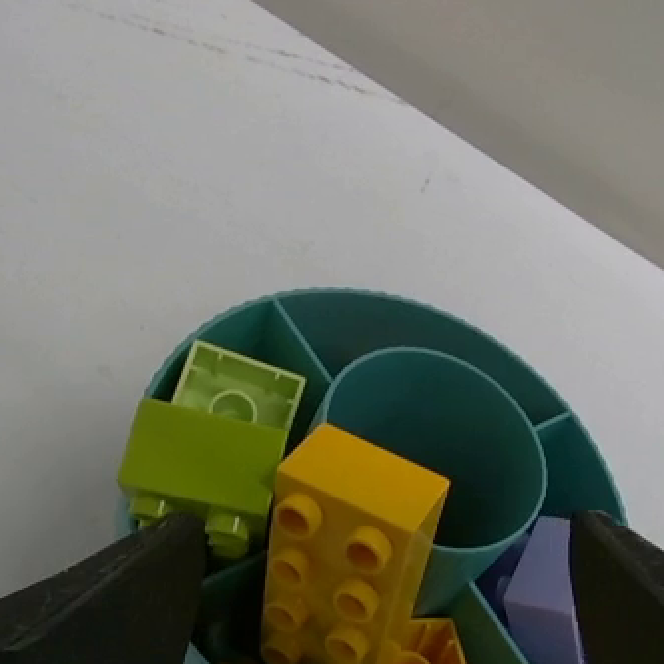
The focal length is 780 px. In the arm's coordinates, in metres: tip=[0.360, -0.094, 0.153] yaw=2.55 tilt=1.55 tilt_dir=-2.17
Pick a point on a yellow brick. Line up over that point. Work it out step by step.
Yellow brick: at (357, 509)
Going straight down, the gripper lands at: (379, 526)
Error right in the picture ≈ -0.006 m
Error up in the picture ≈ 0.001 m
Picture right, in the arm's axes = (cos(yaw), sin(yaw)) = (cos(2.55), sin(2.55)) = (-0.830, 0.558)
Picture up, in the arm's axes = (-sin(yaw), cos(yaw)) = (-0.558, -0.830)
Move = error right × picture right + error up × picture up = -0.006 × (-0.830, 0.558) + 0.001 × (-0.558, -0.830) = (0.004, -0.004) m
Target = tip + move = (0.360, -0.094) + (0.004, -0.004) = (0.364, -0.098) m
Distance to move = √(0.004² + (-0.004)²) = 0.006 m
Already lined up (within 0.02 m)? 0.006 < 0.02, so yes
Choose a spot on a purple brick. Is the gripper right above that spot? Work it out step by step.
Purple brick: at (539, 591)
Going straight down, the gripper lands at: (379, 526)
Error right in the picture ≈ 0.058 m
Error up in the picture ≈ 0.015 m, after correcting for the viewing angle (in raw pixels, the point is below the landing spot)
Picture right, in the arm's axes = (cos(yaw), sin(yaw)) = (cos(2.55), sin(2.55)) = (-0.830, 0.558)
Picture up, in the arm's axes = (-sin(yaw), cos(yaw)) = (-0.558, -0.830)
Move = error right × picture right + error up × picture up = 0.058 × (-0.830, 0.558) + 0.015 × (-0.558, -0.830) = (-0.057, 0.020) m
Target = tip + move = (0.360, -0.094) + (-0.057, 0.020) = (0.303, -0.074) m
Distance to move = √((-0.057)² + 0.020²) = 0.060 m
Lined up (within 0.02 m)? 0.060 ≥ 0.02, so no
